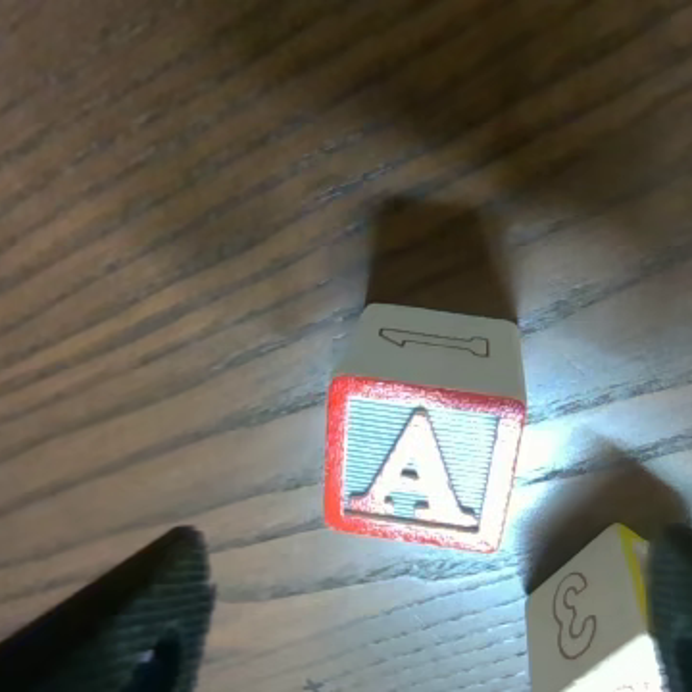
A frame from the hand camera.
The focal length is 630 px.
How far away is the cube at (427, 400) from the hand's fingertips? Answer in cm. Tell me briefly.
2.7 cm away.
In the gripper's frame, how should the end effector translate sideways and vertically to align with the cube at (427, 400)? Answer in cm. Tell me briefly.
Shift 0.1 cm to the right and 2.6 cm up.
